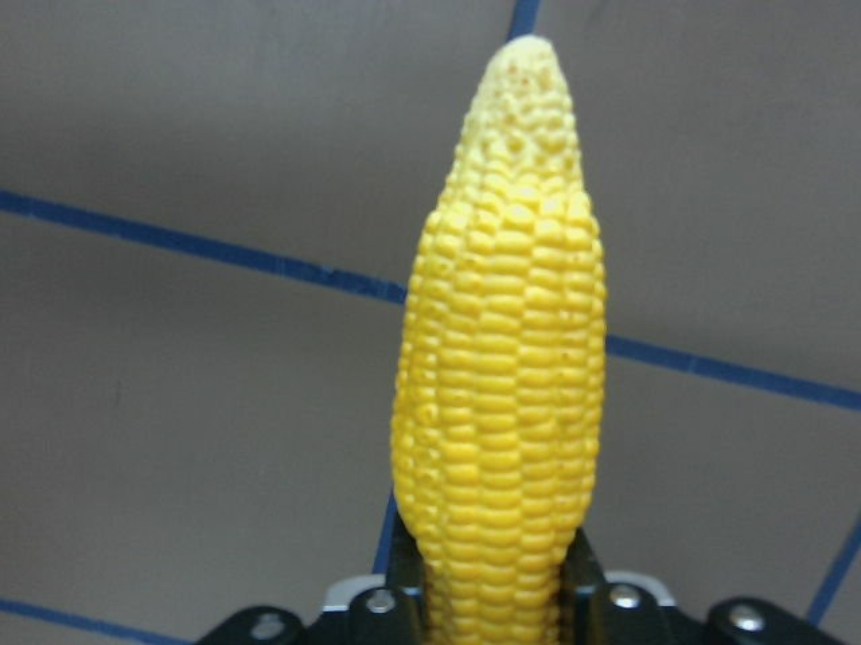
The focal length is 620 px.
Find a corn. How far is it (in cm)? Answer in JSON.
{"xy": [501, 368], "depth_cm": 12.2}
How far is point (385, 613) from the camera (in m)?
0.110
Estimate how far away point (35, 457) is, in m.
0.338
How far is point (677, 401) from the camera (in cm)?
30.8
